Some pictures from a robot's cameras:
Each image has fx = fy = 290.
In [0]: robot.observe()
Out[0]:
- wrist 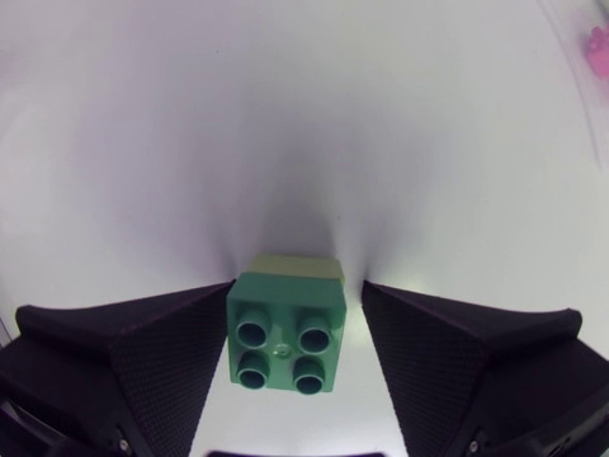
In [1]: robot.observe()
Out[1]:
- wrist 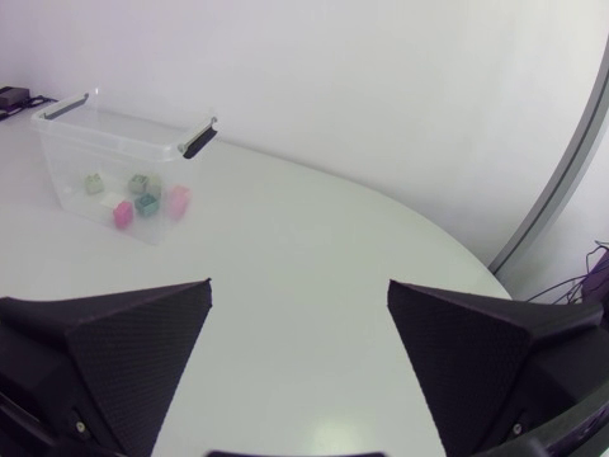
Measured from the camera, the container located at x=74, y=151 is 0.30 meters away.
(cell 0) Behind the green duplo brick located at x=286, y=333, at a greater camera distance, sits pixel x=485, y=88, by 0.02 meters.
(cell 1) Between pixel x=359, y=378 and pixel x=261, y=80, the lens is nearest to pixel x=359, y=378.
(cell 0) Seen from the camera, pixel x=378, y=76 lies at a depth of 0.10 meters.
